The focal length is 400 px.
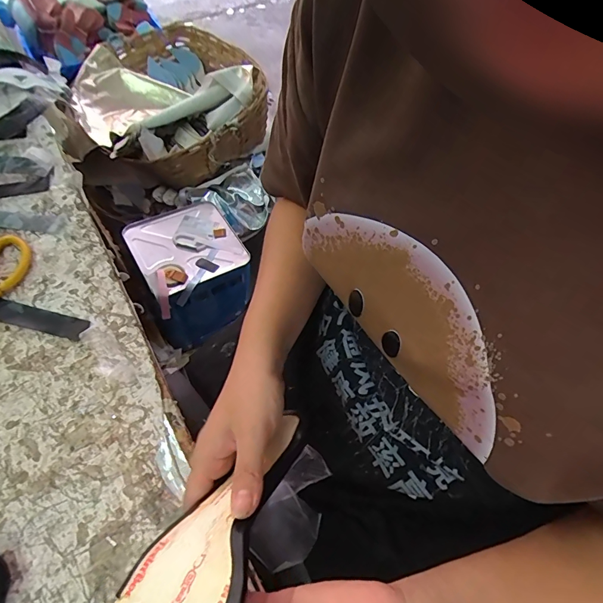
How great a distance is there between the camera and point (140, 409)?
1.248 ft

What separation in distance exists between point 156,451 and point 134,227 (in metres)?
0.809

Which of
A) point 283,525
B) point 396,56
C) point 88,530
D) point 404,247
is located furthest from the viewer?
point 283,525

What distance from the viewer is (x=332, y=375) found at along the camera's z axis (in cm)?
39.4

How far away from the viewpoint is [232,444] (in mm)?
299

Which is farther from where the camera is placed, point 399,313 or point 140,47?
point 140,47

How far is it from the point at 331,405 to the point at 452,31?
0.313 meters

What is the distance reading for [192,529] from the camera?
255 mm

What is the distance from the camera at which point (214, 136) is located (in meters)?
1.064

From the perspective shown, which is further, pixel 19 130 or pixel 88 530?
pixel 19 130

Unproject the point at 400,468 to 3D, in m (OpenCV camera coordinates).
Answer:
(0.087, 0.147, 0.353)

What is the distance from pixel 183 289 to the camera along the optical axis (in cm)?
95.4

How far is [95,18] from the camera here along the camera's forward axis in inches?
54.92

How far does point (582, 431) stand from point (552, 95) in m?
0.160

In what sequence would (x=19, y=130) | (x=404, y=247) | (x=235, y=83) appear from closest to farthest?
1. (x=404, y=247)
2. (x=19, y=130)
3. (x=235, y=83)

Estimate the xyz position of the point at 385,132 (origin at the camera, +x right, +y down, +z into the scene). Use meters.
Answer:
(0.049, -0.098, 0.233)

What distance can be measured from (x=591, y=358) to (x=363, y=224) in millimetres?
140

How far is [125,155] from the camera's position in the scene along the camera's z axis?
1134 millimetres

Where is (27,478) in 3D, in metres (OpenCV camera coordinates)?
(-0.239, 0.154, 0.349)

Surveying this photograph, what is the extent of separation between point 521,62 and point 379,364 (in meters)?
0.233

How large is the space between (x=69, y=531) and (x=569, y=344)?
1.260ft

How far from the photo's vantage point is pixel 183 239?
3.411 feet

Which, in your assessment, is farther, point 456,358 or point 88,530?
point 88,530
